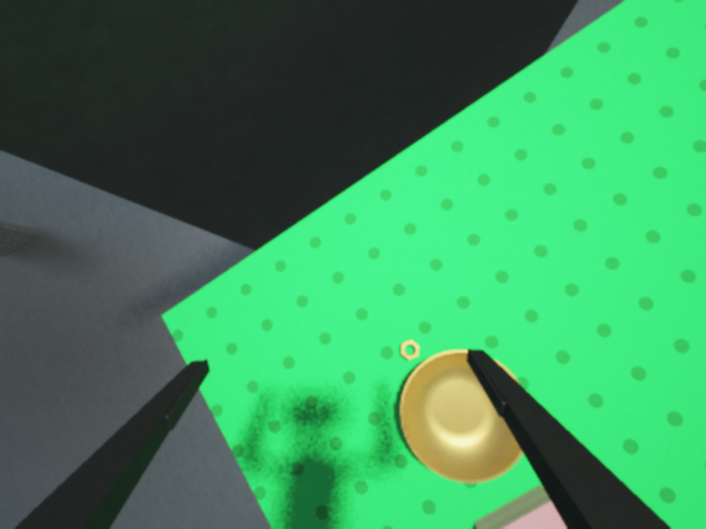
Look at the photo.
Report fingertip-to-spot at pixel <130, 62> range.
I estimate 41.4 cm.
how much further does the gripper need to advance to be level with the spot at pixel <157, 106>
Approx. 34.2 cm.
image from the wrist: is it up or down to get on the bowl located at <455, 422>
Down from the camera's view.
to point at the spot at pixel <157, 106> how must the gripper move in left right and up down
About 24.1 cm to the left and 14.2 cm up.
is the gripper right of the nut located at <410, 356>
No
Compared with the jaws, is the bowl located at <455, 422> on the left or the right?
From what I can see, right.
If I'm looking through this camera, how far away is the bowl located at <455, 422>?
Maybe 33.4 cm.
